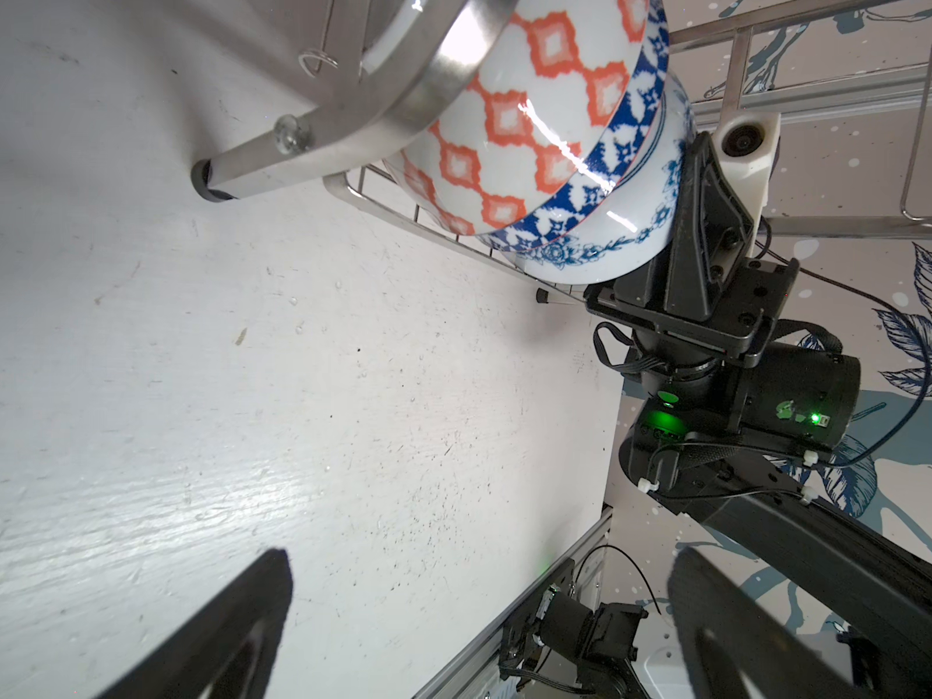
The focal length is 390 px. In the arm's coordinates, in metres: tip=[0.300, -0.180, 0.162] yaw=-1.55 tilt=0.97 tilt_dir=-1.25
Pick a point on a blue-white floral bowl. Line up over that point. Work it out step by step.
Blue-white floral bowl: at (621, 234)
Spot straight below the gripper: (205, 416)
Error right in the picture ~ 0.121 m
Error up in the picture ~ 0.076 m
Picture right, in the arm's axes = (cos(yaw), sin(yaw)) = (cos(-1.55), sin(-1.55)) = (0.021, -1.000)
Picture up, in the arm's axes = (-sin(yaw), cos(yaw)) = (1.000, 0.021)
Move = error right * picture right + error up * picture up = 0.121 * (0.021, -1.000) + 0.076 * (1.000, 0.021) = (0.079, -0.119) m
Target = tip + move = (0.300, -0.180) + (0.079, -0.119) = (0.379, -0.299) m
Distance to move = sqrt(0.079**2 + (-0.119)**2) = 0.143 m
Already lined up (within 0.02 m)? 0.143 >= 0.02, so no
